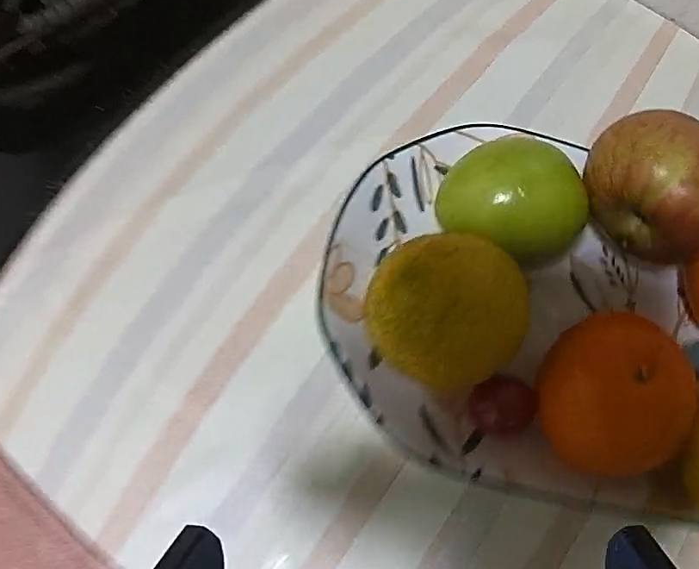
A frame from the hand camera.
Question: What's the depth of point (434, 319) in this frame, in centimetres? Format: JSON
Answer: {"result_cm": 16.4}

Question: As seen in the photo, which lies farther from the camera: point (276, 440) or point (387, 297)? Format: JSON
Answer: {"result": "point (276, 440)"}

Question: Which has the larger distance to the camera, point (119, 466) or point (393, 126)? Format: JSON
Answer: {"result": "point (393, 126)"}

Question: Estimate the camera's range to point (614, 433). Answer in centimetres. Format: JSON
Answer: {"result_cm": 15.5}

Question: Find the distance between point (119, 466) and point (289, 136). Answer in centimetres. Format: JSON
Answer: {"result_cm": 17.8}

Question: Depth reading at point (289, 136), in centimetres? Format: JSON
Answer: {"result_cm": 26.7}

